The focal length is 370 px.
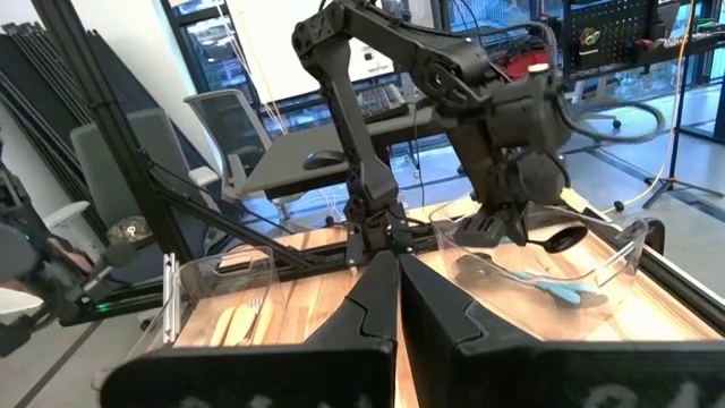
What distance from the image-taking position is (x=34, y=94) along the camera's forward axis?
7.425 feet

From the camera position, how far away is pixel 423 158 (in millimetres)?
3574

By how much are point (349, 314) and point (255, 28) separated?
132.27 inches

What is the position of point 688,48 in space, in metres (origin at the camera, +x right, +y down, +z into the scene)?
(1.746, -0.851, 1.993)

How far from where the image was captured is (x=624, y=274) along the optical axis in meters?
0.449

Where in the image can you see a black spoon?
(563,240)

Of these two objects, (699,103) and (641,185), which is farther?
(699,103)

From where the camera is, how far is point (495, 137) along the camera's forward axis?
1.295 ft

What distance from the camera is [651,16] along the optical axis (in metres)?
1.896

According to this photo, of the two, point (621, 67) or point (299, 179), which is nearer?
point (299, 179)

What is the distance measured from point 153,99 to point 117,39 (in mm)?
500

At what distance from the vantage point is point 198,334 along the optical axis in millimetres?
603

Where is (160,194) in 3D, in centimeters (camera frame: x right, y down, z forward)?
(-35.2, -1.5, 61.2)

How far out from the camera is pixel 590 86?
3063mm

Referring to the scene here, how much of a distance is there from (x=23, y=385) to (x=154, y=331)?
207.9 cm

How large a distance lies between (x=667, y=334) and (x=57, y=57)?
128.74 inches

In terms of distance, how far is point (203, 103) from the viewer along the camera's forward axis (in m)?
2.056

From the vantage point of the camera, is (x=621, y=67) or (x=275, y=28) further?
(x=275, y=28)
